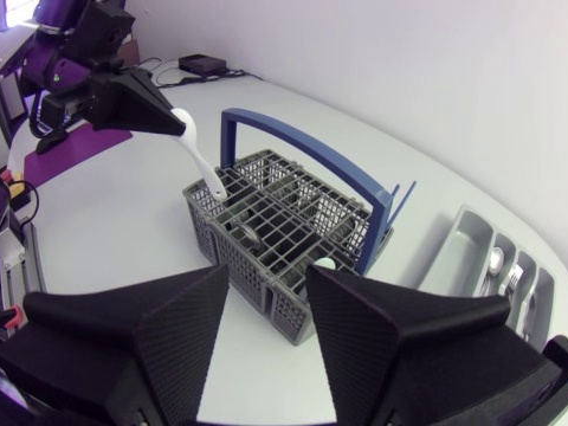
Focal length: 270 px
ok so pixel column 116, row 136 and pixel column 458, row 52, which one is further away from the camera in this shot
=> Pixel column 116, row 136.
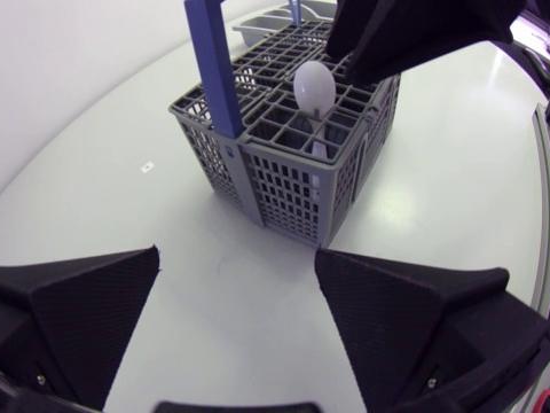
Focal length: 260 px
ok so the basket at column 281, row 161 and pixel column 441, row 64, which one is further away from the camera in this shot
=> Pixel column 441, row 64.
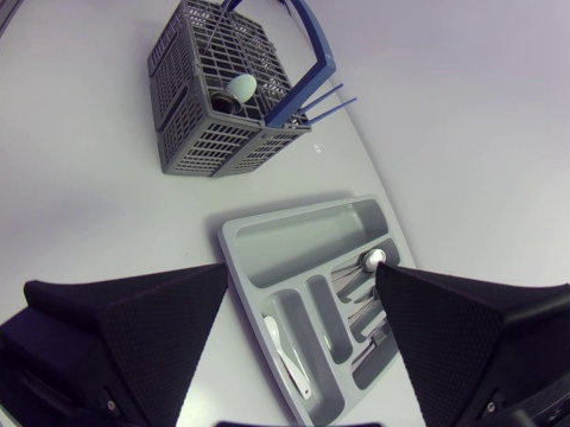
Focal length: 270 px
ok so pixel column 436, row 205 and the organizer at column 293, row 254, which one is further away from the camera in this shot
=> Pixel column 436, row 205.
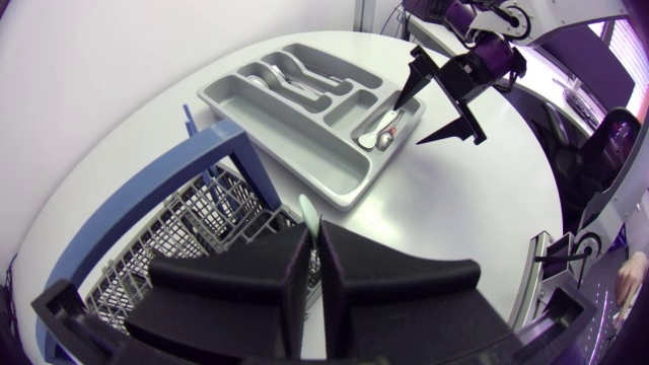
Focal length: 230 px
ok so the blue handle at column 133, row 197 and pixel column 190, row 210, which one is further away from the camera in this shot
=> Pixel column 190, row 210.
